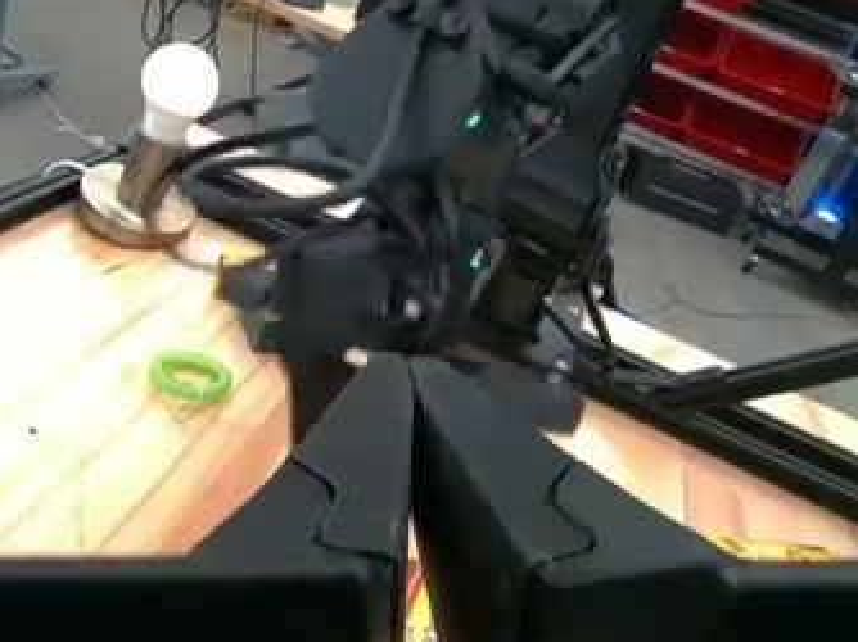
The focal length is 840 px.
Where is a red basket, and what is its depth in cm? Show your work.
Pixel: (764, 70)
Opposite edges: (720, 56), (838, 100)
Span in pixels = √((838 - 720)² + (100 - 56)²) = 126 px
Real span ≈ 54.2 cm
Depth = focal length · real span / span in pixels = 840 · 54.2 / 126 = 361.3 cm
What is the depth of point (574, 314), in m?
0.724
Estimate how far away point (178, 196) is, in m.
0.707
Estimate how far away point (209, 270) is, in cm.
66.2
